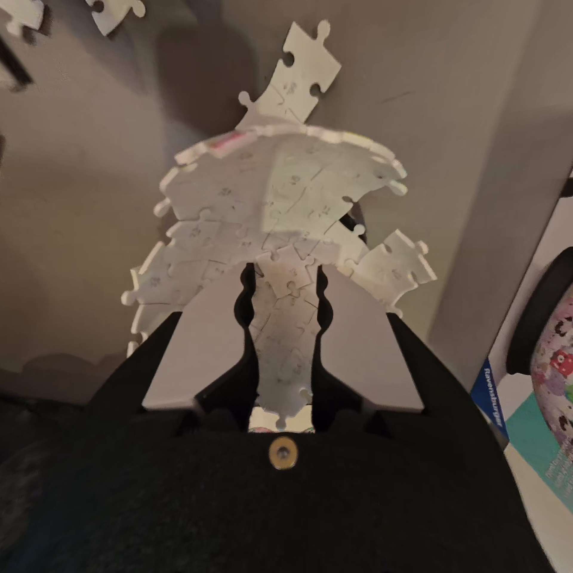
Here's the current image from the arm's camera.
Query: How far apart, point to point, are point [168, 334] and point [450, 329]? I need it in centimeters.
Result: 18.0
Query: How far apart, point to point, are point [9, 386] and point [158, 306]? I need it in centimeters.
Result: 21.0
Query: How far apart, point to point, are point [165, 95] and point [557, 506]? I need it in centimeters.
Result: 46.4
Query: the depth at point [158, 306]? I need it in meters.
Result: 0.104
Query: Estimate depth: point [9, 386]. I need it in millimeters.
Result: 197
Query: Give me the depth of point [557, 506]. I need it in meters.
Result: 0.233
